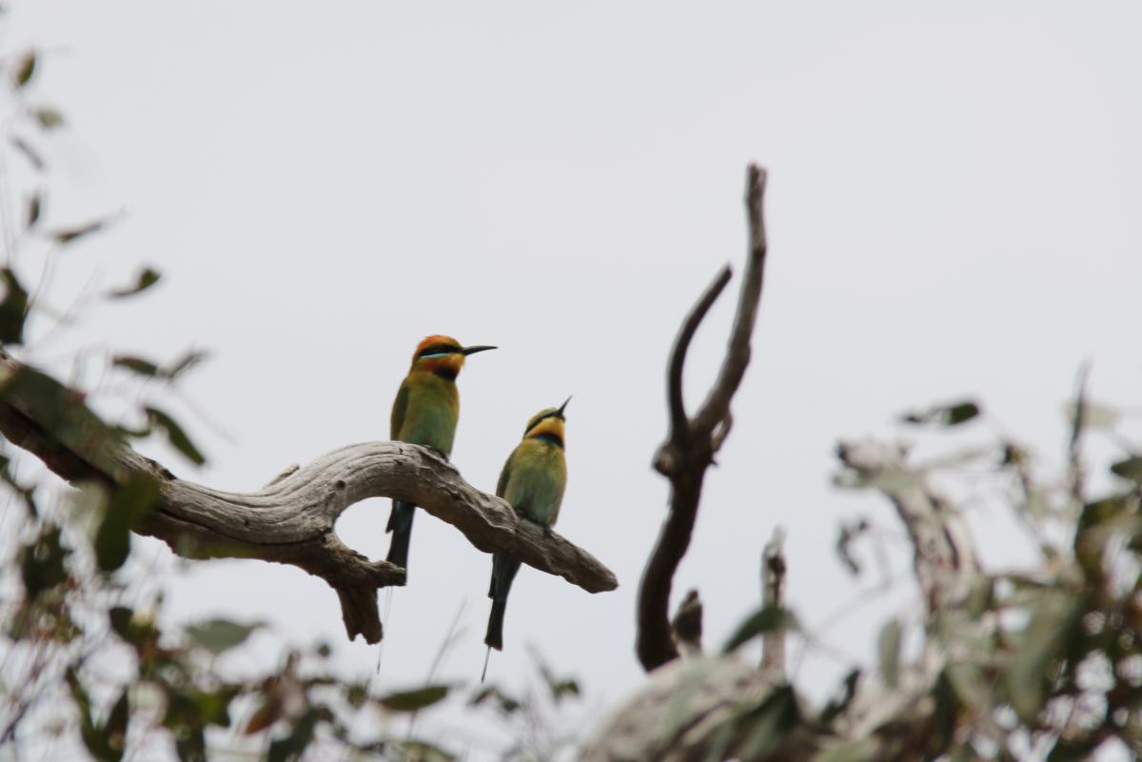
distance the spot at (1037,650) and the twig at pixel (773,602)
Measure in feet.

0.9 ft.

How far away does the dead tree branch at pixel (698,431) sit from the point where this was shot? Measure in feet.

4.6 ft.

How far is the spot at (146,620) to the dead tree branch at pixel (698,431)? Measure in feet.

1.3 ft.

